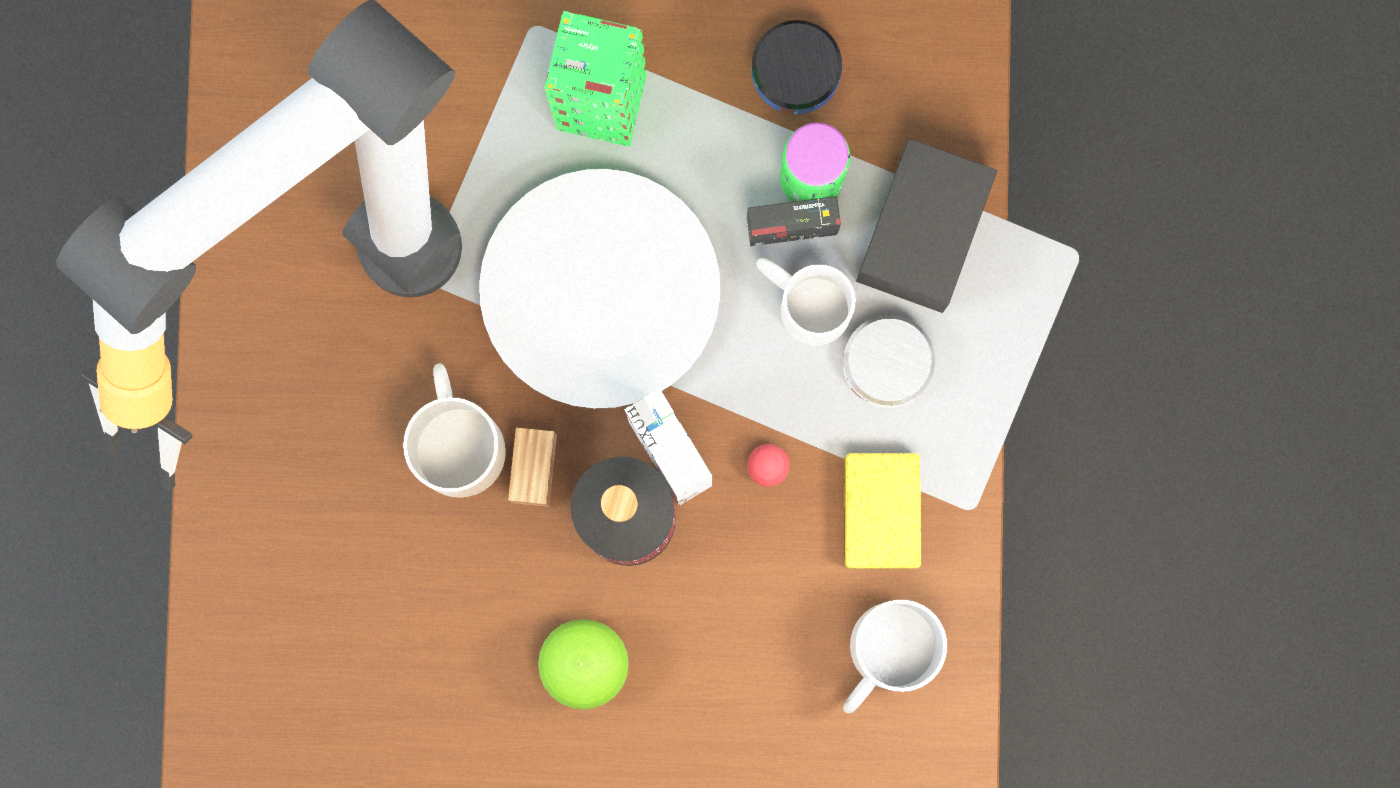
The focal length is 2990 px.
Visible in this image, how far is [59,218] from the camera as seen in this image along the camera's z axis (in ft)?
12.208

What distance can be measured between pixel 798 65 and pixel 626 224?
8.65 inches

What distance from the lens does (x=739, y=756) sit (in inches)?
109.47

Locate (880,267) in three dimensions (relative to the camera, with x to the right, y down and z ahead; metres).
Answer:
(0.165, -0.116, 2.739)

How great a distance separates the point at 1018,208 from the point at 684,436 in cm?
118.9

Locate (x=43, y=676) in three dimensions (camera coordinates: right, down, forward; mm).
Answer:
(-807, 347, 3673)

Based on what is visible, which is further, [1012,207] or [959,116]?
[1012,207]

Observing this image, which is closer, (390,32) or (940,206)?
(390,32)

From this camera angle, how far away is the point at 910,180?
2746mm

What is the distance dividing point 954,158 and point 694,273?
26.7 cm

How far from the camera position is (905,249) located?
2.741m

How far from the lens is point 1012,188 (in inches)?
146.49

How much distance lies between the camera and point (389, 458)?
280.5 centimetres

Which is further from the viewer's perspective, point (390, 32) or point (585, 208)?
point (585, 208)

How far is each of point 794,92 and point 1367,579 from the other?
1.255 metres

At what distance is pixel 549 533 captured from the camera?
279.8 centimetres

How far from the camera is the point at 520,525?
279.9 cm
